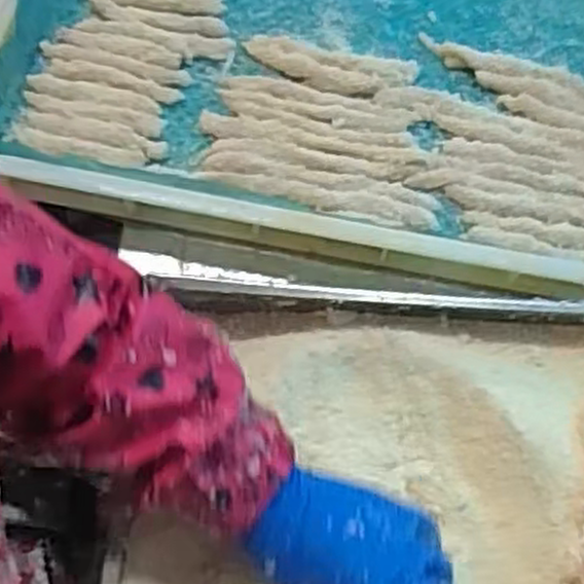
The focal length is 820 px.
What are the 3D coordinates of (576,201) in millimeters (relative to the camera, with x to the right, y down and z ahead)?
(226, -73, 635)

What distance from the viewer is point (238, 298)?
0.545m

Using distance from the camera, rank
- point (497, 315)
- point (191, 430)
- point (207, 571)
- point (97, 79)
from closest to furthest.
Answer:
point (191, 430)
point (207, 571)
point (497, 315)
point (97, 79)

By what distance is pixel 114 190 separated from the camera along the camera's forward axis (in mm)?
608

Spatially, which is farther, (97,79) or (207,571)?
(97,79)

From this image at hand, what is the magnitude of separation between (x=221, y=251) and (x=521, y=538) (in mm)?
306

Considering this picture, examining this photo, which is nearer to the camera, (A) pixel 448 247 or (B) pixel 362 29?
(A) pixel 448 247

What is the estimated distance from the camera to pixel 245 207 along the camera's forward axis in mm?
603

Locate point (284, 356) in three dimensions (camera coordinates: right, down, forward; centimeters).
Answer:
(-0.4, 4.1, 54.4)

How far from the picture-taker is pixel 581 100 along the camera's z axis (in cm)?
67.8

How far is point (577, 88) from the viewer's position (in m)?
0.683

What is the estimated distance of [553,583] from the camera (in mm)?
489

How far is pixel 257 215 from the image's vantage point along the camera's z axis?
0.604m

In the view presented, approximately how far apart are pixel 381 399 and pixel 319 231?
133 millimetres

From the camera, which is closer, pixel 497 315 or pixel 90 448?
pixel 90 448

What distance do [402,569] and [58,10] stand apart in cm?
54.5

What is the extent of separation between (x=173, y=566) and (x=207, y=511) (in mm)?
72

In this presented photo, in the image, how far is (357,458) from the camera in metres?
0.524

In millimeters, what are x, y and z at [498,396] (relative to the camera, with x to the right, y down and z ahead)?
(135, 67, 531)

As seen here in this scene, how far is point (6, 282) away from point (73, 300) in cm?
3.8

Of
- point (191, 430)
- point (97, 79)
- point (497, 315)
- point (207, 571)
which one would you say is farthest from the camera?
point (97, 79)

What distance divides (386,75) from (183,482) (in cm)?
40.3

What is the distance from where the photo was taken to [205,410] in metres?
0.412
